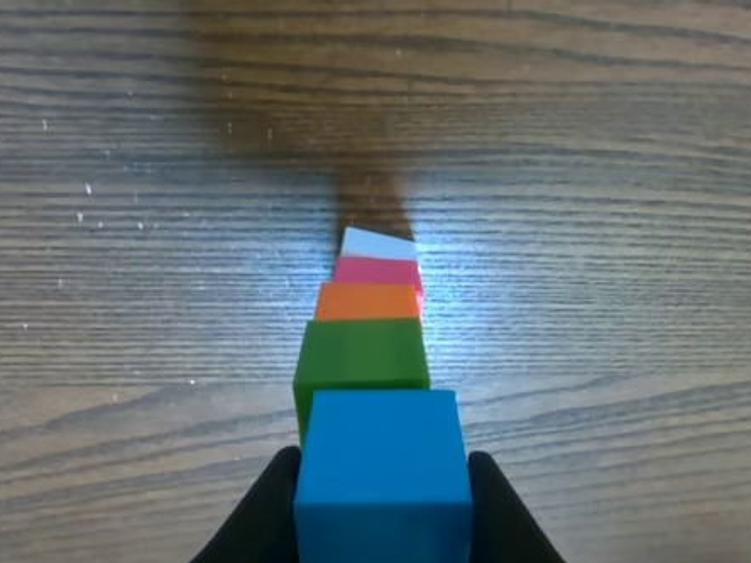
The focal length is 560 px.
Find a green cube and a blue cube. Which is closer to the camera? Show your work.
Green cube: pixel (362, 354), depth ≈ 10.9 cm
Blue cube: pixel (384, 499), depth ≈ 7.8 cm
Comparison: 7.8 < 10.9
Closer: blue cube
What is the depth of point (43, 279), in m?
0.20
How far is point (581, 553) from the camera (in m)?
0.27
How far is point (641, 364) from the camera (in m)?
0.23
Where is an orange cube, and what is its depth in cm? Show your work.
Position in the image: (350, 301)
Opposite edges: (318, 301), (416, 301)
Size in the image = 416 - 318 = 98 px
Actual size ≈ 2.3 cm
Distance from the camera = focal length · actual size / size in the image = 560 · 2.3 / 98 = 13.1 cm
